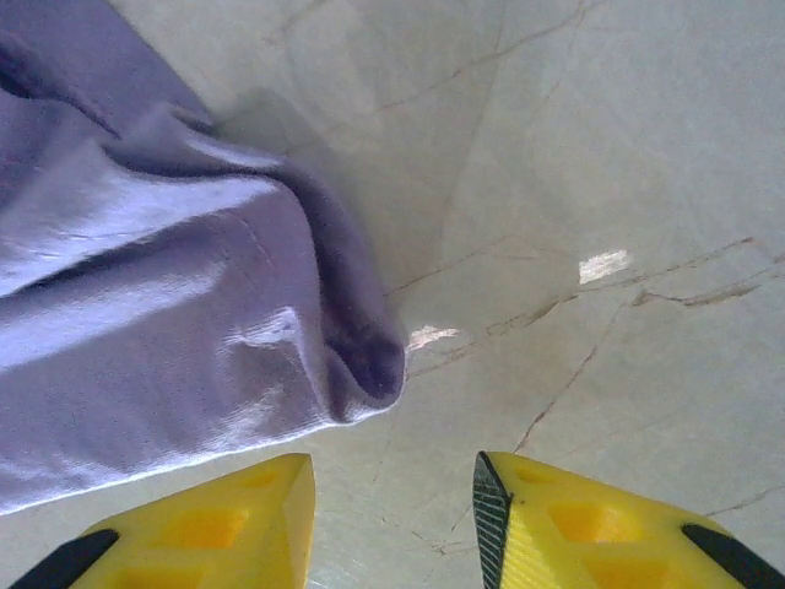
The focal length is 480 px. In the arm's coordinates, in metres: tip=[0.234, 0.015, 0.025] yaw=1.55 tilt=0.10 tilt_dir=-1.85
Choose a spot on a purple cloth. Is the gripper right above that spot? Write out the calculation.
Purple cloth: pixel (194, 315)
Where the gripper would land: (401, 423)
Offset right in the picture ~ -0.041 m
Offset up in the picture ~ 0.028 m
Picture right, in the arm's axes = (cos(yaw), sin(yaw)) = (cos(1.55), sin(1.55)) = (0.021, 1.000)
Picture up, in the arm's axes = (-sin(yaw), cos(yaw)) = (-1.000, 0.021)
Move = offset right * picture right + offset up * picture up = -0.041 * (0.021, 1.000) + 0.028 * (-1.000, 0.021) = (-0.029, -0.040) m
Target = tip + move = (0.234, 0.015) + (-0.029, -0.040) = (0.205, -0.025) m
Length of the move = sqrt((-0.029)**2 + (-0.040)**2) = 0.049 m
Lined up (within 0.02 m)? 0.049 >= 0.02, so no
